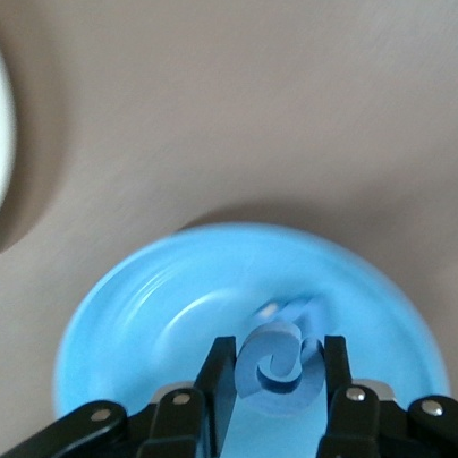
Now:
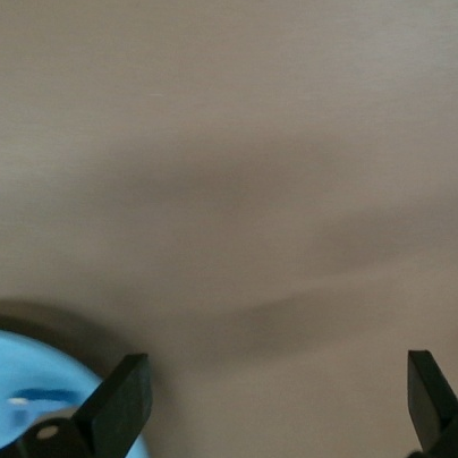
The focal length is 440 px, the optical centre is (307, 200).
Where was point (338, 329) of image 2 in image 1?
out of view
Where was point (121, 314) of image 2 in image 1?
[353, 188]
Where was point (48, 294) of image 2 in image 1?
[271, 186]
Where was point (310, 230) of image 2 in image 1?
out of view
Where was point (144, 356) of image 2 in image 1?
on the gripper
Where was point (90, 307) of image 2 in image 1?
[317, 189]
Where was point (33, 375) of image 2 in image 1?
[278, 278]
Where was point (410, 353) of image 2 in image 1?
on the gripper
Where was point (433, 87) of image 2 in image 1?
out of view
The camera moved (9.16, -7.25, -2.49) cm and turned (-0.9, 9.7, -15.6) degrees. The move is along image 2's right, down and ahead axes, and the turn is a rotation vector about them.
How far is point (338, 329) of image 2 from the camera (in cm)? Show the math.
Match in image 1: out of view, so can't triangulate
Depth: about 25.3 cm
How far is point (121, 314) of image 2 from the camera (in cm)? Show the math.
Match in image 1: (353, 188)
Lens distortion: small
With the camera's turn undone = (353, 188) rotated by (0.9, -9.7, 15.6) degrees = (282, 184)
Shift in x = 282 - 121 = 161 px
Pixels from centre = 282 - 307 = -25 px
Depth = (focal length * move right - pixels from centre * move ahead) / shift = (440 * 9.16 - (-25) * (-2.49)) / 161 = (4030.4 - 62.25) / 161 = 3968.15 / 161 = 24.6 cm
